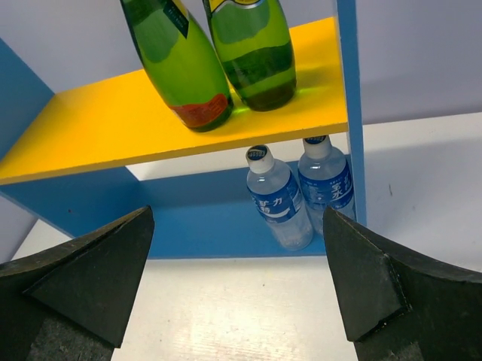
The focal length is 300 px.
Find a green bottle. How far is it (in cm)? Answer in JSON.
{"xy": [250, 33], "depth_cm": 23.9}
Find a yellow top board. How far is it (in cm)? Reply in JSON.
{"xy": [109, 123], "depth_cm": 39.1}
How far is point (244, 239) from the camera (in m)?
0.525
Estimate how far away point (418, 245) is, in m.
0.433
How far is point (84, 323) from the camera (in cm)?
8.9
